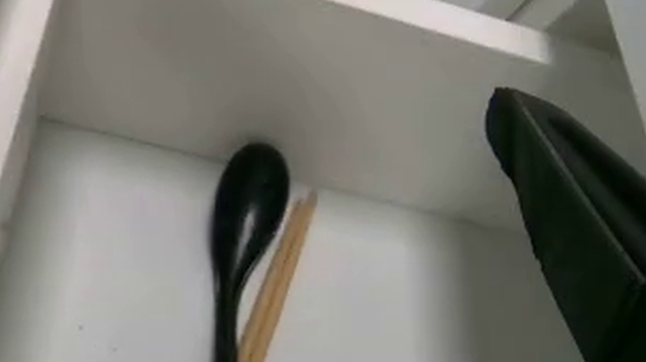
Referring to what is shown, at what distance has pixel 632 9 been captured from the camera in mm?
290

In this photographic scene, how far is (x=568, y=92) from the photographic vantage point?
32.0cm

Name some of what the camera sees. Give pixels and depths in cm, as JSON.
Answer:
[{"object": "open white drawer", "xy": [205, 18], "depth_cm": 27.4}, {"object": "black spoon", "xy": [241, 220], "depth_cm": 34.1}]

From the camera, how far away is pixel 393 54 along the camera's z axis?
0.297 metres

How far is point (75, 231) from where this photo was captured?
12.44 inches

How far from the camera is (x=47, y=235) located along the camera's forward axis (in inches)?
12.18

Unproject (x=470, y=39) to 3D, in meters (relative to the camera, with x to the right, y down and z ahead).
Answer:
(0.057, -0.057, 0.292)

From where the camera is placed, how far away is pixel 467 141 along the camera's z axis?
0.351 metres

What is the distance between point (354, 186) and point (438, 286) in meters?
0.069

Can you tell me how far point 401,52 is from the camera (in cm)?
29.6

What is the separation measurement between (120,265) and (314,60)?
130 mm

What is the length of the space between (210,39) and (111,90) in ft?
0.198

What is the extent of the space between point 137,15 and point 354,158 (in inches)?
5.49

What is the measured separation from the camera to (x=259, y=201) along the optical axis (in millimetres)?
346

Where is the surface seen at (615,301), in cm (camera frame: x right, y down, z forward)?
(3.7, 1.5, 10.1)

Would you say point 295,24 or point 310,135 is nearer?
point 295,24
